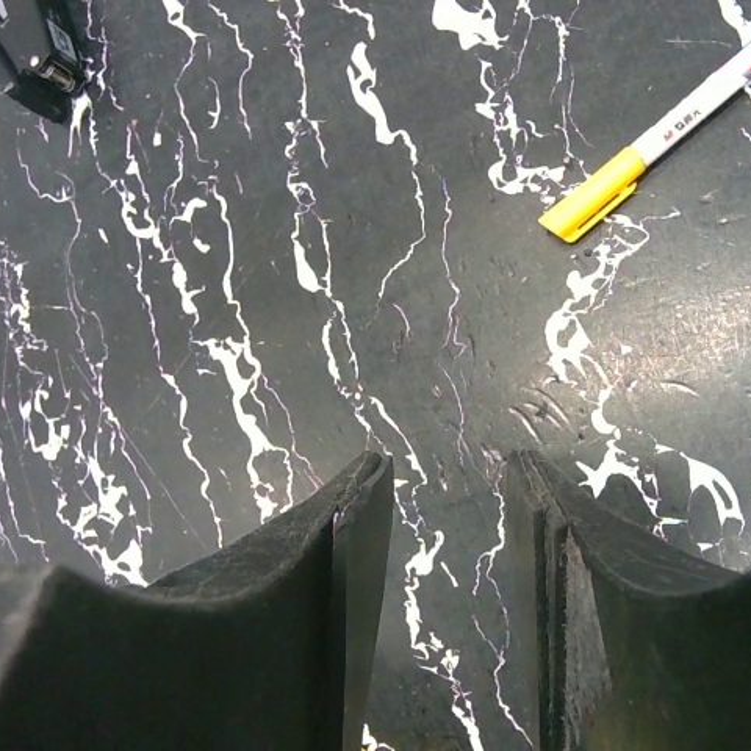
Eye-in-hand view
With respect to the gripper tips, the lateral displacement of the yellow cap seen at [609, 186] is six centimetres right.
In the gripper's forward direction, the gap from the tips to the yellow cap seen at [609, 186] measures eleven centimetres.
